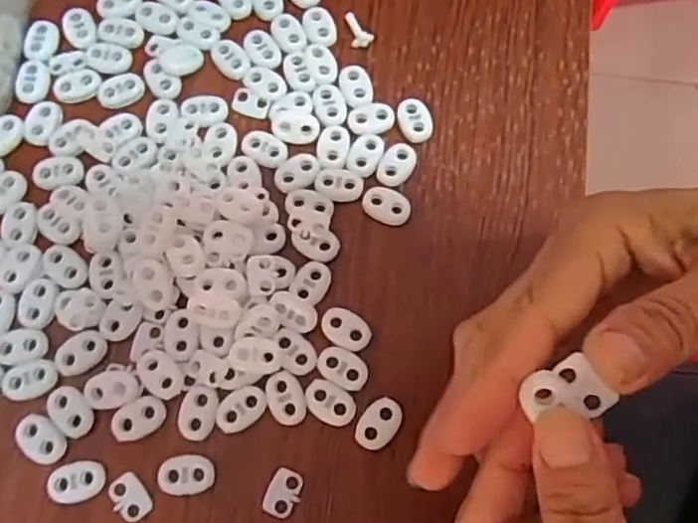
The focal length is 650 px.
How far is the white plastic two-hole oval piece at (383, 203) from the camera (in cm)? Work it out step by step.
Edges: (361, 206), (411, 206)
Physical size ≈ 2.3 cm
Size in pixels = 411 - 361 = 50 px
Depth = focal length * physical size / size in pixels = 650 * 2.3 / 50 = 29.9 cm
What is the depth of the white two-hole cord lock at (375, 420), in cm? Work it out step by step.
Edges: (395, 400), (361, 447)
Physical size ≈ 2.4 cm
Size in pixels = sqrt((395 - 361)^2 + (447 - 400)^2) = 58 px
Depth = focal length * physical size / size in pixels = 650 * 2.4 / 58 = 26.9 cm
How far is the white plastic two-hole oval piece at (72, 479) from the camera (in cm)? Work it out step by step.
Edges: (46, 490), (106, 473)
Physical size ≈ 2.6 cm
Size in pixels = sqrt((106 - 46)^2 + (490 - 473)^2) = 62 px
Depth = focal length * physical size / size in pixels = 650 * 2.6 / 62 = 27.3 cm
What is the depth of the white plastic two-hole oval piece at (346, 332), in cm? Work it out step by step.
Edges: (322, 317), (370, 341)
Physical size ≈ 2.4 cm
Size in pixels = sqrt((370 - 322)^2 + (341 - 317)^2) = 54 px
Depth = focal length * physical size / size in pixels = 650 * 2.4 / 54 = 28.9 cm
